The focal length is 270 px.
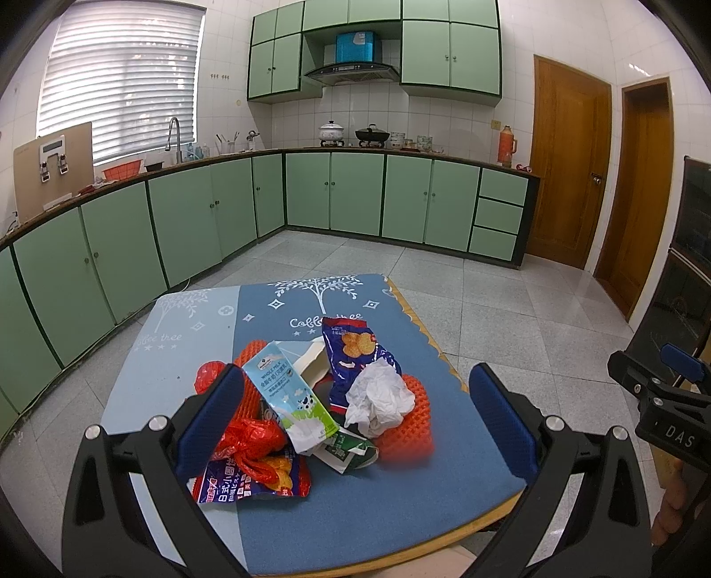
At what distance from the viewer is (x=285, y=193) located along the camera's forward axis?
238.9 centimetres

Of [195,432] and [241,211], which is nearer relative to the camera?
[195,432]

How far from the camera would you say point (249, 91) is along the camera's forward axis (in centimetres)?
206.5

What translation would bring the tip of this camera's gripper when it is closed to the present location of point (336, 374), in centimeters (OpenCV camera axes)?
(-2.4, 5.5, 15.9)

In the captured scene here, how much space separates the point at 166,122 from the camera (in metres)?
1.436

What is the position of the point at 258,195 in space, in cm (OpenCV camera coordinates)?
(-81.9, -79.5, 204.6)

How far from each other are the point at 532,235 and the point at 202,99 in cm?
333.8

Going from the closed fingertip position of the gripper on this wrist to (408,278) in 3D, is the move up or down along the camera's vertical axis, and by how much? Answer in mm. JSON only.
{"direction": "up", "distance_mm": 121}

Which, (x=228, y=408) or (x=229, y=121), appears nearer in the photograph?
(x=228, y=408)

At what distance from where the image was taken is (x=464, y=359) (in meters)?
1.129

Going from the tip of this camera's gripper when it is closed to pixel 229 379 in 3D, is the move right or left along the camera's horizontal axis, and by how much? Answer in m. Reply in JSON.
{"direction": "left", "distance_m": 0.050}

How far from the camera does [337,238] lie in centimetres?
238.5

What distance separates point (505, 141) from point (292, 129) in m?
2.192

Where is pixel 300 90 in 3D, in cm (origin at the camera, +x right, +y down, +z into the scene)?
(-52.7, -185.5, 196.7)

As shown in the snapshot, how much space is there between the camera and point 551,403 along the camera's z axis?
87.0cm

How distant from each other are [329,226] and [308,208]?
0.259 m

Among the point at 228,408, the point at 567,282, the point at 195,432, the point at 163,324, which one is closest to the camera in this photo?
the point at 195,432

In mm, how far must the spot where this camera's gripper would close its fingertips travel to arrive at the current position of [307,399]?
145

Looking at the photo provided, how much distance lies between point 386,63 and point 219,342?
9.187 feet

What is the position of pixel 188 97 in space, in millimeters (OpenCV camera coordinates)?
(-1416, -1625, 1509)

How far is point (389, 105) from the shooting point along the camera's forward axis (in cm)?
217.0

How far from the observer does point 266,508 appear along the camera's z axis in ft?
0.669

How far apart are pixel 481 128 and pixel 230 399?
2.715m

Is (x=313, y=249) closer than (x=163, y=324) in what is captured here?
No

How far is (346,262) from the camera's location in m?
1.958

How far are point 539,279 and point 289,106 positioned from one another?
3043mm

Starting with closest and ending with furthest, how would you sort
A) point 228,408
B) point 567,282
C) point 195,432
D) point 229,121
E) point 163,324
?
point 195,432 < point 228,408 < point 163,324 < point 567,282 < point 229,121
